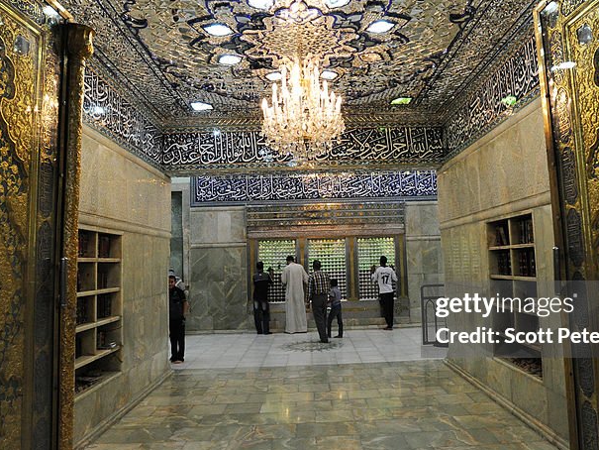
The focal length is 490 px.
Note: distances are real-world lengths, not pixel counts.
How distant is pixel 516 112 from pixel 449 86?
121 cm

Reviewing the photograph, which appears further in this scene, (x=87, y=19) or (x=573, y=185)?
(x=87, y=19)

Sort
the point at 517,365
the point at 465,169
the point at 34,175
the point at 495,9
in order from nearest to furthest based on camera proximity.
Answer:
the point at 34,175
the point at 495,9
the point at 517,365
the point at 465,169

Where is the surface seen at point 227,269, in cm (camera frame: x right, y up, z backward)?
(-138, -84, -955)

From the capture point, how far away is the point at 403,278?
31.8 feet

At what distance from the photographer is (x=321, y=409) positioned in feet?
13.7

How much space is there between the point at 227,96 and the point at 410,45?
2.01 m

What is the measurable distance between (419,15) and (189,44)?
69.3 inches

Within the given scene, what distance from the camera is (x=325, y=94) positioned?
4103mm

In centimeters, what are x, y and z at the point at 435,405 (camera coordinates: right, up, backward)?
(117, -154, -419)

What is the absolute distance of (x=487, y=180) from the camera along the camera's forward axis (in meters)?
4.37

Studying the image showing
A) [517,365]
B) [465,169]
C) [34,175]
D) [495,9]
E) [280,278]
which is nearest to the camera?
[34,175]

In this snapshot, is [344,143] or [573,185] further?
[344,143]

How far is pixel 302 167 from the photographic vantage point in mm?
5549

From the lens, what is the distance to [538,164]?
339 centimetres

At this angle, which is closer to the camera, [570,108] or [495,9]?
[570,108]

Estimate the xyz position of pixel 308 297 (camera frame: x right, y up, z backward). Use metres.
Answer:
(0.19, -1.40, -9.55)

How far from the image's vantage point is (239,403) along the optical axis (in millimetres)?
4501

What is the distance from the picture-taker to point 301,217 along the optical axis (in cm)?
979

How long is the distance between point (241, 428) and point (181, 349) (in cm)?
313

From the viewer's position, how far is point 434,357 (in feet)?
20.7

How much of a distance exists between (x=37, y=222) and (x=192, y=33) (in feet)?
7.22

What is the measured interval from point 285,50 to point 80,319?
8.86 ft
